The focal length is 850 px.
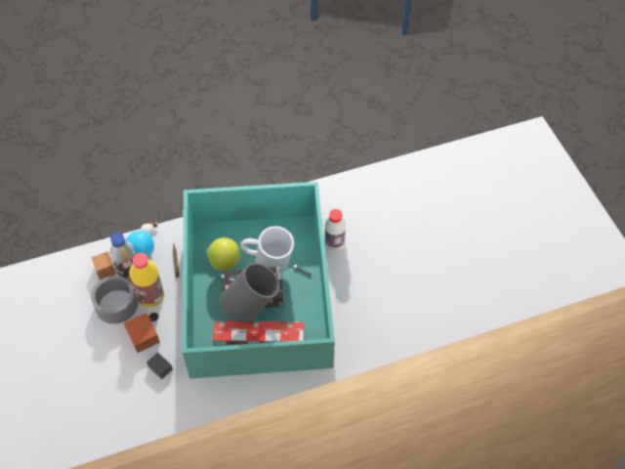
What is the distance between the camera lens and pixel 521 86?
130.12 inches

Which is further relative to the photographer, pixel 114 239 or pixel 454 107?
pixel 454 107

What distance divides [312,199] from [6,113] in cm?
176.5

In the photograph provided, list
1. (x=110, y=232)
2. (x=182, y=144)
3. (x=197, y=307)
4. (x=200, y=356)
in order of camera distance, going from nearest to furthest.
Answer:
(x=200, y=356) → (x=197, y=307) → (x=110, y=232) → (x=182, y=144)

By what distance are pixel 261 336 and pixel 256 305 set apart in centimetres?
11.6

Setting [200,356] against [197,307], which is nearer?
[200,356]

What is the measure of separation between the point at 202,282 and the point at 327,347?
35.7cm

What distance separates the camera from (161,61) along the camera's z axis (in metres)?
3.385

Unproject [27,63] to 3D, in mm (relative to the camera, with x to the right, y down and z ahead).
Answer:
(-1125, -674, 3377)

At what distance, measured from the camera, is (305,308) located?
1.861m

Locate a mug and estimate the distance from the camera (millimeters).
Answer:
(244, 297), 1680 millimeters

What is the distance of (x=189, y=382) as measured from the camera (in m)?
1.766

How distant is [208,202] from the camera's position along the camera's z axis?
6.323 ft

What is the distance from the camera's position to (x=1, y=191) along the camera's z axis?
3020 millimetres

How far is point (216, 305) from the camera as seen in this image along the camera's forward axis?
1.865 meters

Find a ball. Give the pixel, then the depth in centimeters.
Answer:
(142,242), 188.7 centimeters

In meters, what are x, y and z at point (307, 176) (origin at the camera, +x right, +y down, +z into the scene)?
(-0.019, -0.208, 3.058)

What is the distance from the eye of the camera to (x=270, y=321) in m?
1.800

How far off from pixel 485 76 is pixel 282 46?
2.671 ft
